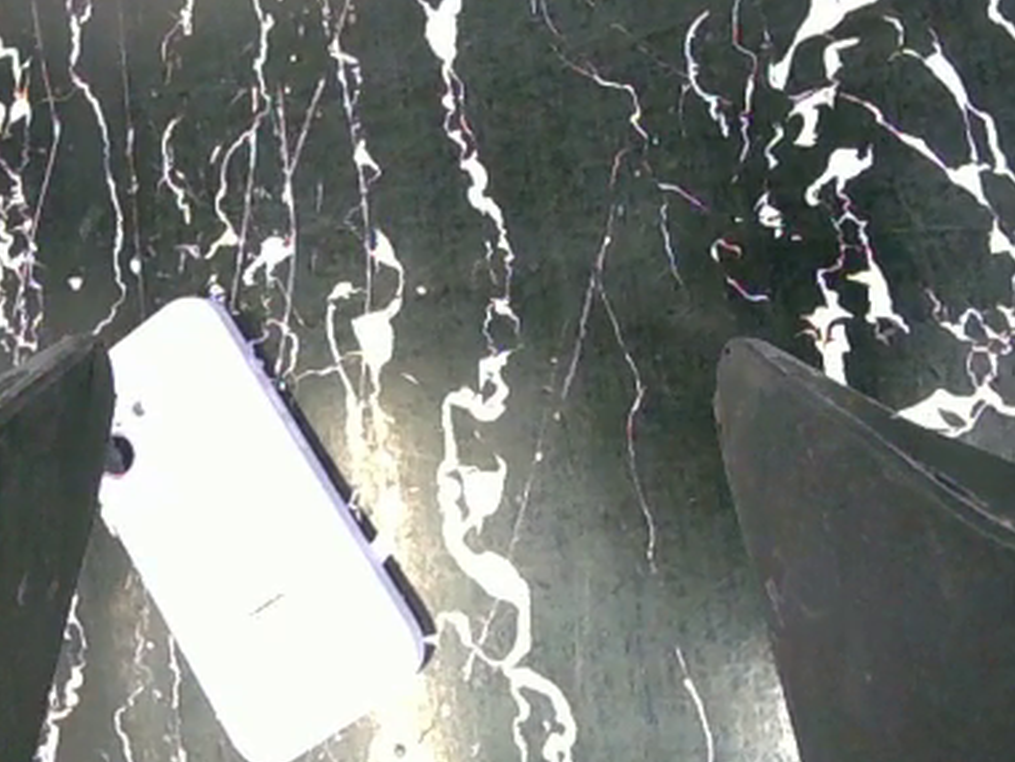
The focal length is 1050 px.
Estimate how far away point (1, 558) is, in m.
0.11
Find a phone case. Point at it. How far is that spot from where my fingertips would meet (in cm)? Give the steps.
Where the fingertips would meet: pixel (411, 363), depth ~ 14.9 cm
Phone case: pixel (291, 622), depth ~ 34.4 cm
Ahead = object depth - fingertip depth = 34.4 - 14.9 = 19.5 cm
Right of the fingertips ~ -4.2 cm
Down from the fingertips ~ 11.1 cm
Total distance = sqrt(ahead**2 + right**2 + down**2) = sqrt(19.5**2 + (-4.2)**2 + 11.1**2) = 22.8 cm
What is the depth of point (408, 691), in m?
0.34
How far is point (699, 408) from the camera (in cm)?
32.1
